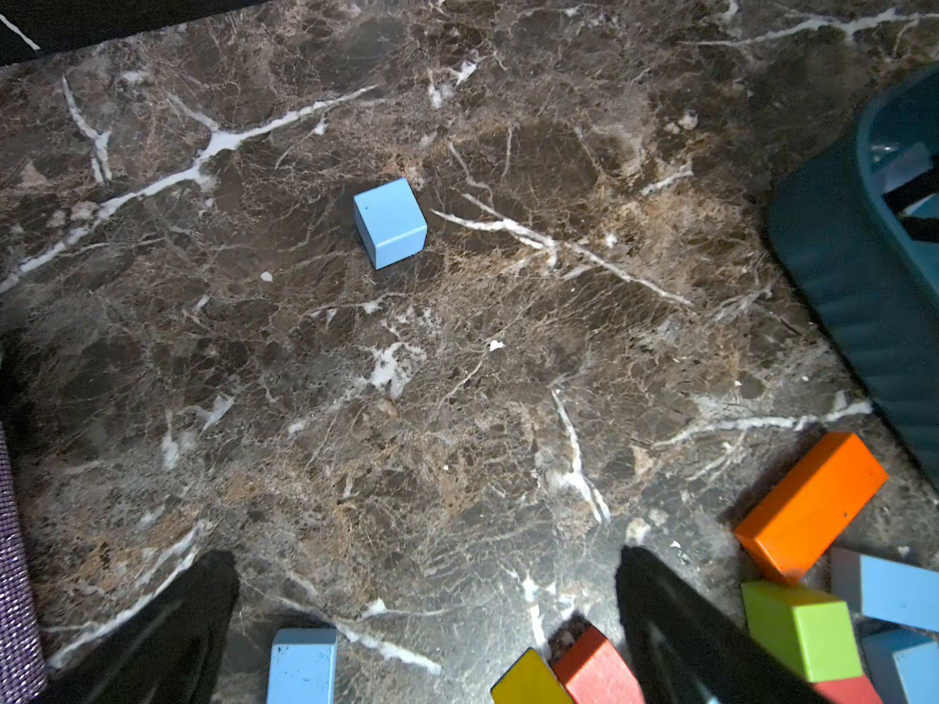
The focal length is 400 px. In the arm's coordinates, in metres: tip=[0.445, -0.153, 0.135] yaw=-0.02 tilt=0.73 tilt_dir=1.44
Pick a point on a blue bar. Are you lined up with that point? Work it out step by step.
Blue bar: at (302, 667)
Spot straight below the gripper: (399, 503)
Offset right in the image ≈ -0.044 m
Offset up in the image ≈ -0.063 m
Image right, in the arm's axes = (cos(yaw), sin(yaw)) = (cos(-0.02), sin(-0.02)) = (1.000, -0.020)
Image up, in the arm's axes = (-sin(yaw), cos(yaw)) = (0.020, 1.000)
Move = offset right × image right + offset up × image up = -0.044 × (1.000, -0.020) + (-0.063) × (0.020, 1.000) = (-0.045, -0.062) m
New position = tip + move = (0.445, -0.153) + (-0.045, -0.062) = (0.400, -0.215) m
Distance to move = √((-0.045)² + (-0.062)²) = 0.077 m
Lined up (within 0.02 m)? 0.077 ≥ 0.02, so no
